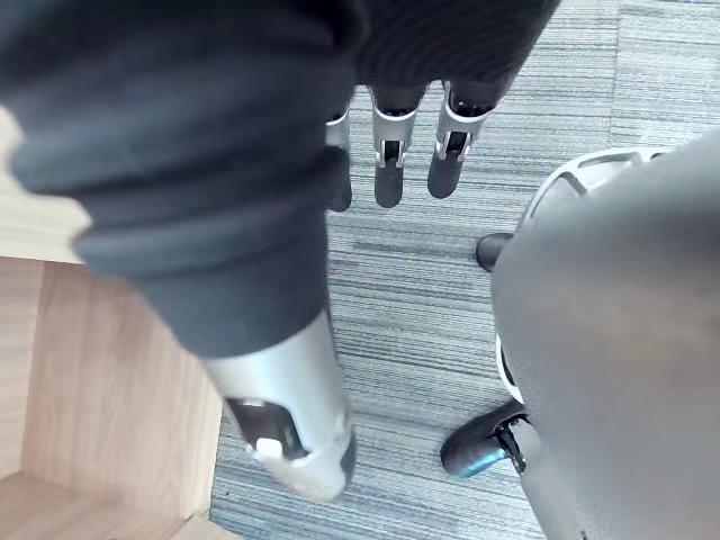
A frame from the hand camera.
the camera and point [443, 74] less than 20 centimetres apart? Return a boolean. true
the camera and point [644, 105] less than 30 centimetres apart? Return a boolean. false
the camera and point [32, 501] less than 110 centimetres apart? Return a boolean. true
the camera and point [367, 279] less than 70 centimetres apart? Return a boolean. true
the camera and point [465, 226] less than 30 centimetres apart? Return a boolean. false
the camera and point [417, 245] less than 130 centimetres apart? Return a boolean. true
